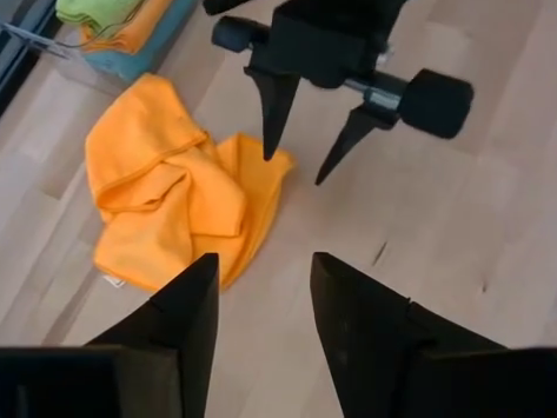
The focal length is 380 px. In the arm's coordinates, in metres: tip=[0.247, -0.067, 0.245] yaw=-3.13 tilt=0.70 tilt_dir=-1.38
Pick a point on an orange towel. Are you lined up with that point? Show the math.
Orange towel: at (128, 39)
Going straight down, the gripper lands at: (283, 322)
Offset right in the image ≈ -0.146 m
Offset up in the image ≈ 0.284 m
Image right, in the arm's axes = (cos(yaw), sin(yaw)) = (cos(-3.13), sin(-3.13)) = (-1.000, -0.012)
Image up, in the arm's axes = (-sin(yaw), cos(yaw)) = (0.012, -1.000)
Move = offset right * image right + offset up * image up = -0.146 * (-1.000, -0.012) + 0.284 * (0.012, -1.000) = (0.149, -0.282) m
Target = tip + move = (0.247, -0.067) + (0.149, -0.282) = (0.396, -0.349) m
Length of the move = sqrt(0.149^2 + (-0.282)^2) = 0.319 m
Lined up (within 0.02 m)? 0.319 >= 0.02, so no
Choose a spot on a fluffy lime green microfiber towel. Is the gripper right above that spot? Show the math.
Fluffy lime green microfiber towel: at (100, 11)
Going straight down, the gripper lands at: (283, 322)
Offset right in the image ≈ -0.168 m
Offset up in the image ≈ 0.301 m
Image right, in the arm's axes = (cos(yaw), sin(yaw)) = (cos(-3.13), sin(-3.13)) = (-1.000, -0.012)
Image up, in the arm's axes = (-sin(yaw), cos(yaw)) = (0.012, -1.000)
Move = offset right * image right + offset up * image up = -0.168 * (-1.000, -0.012) + 0.301 * (0.012, -1.000) = (0.172, -0.299) m
Target = tip + move = (0.247, -0.067) + (0.172, -0.299) = (0.419, -0.366) m
Length of the move = sqrt(0.172^2 + (-0.299)^2) = 0.345 m
Lined up (within 0.02 m)? 0.345 >= 0.02, so no
